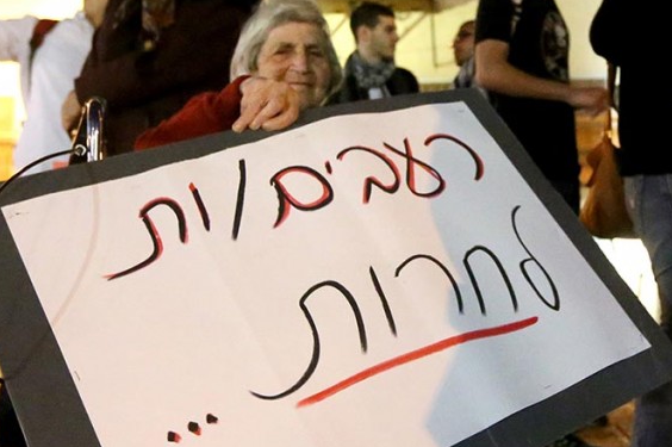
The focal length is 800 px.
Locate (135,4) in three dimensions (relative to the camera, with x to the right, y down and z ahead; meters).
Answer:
(-0.54, -0.59, 2.23)

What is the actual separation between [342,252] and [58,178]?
49cm

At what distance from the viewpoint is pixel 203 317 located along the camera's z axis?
1300mm

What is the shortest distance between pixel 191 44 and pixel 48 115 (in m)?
1.41

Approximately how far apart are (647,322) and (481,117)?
56 cm

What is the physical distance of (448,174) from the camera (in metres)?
1.63

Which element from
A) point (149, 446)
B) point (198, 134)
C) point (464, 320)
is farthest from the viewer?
point (198, 134)

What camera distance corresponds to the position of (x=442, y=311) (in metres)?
1.42

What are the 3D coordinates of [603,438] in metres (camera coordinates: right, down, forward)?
(1.31, 1.06, 3.83)

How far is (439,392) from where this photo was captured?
52.4 inches

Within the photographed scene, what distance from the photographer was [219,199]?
144cm

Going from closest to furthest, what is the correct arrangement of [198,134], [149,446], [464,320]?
[149,446]
[464,320]
[198,134]

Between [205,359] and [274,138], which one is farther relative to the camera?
[274,138]

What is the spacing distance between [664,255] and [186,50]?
4.72ft

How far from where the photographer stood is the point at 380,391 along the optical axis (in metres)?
1.30

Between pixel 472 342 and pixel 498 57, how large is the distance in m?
1.68

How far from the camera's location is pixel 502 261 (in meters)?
1.52

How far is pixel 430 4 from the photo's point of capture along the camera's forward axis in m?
15.2

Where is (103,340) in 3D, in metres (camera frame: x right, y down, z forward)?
(-0.35, 0.18, 1.24)

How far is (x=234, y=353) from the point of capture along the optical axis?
1272 millimetres

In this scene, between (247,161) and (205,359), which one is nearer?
(205,359)

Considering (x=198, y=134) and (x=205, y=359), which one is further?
(x=198, y=134)

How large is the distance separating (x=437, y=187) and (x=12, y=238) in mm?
771
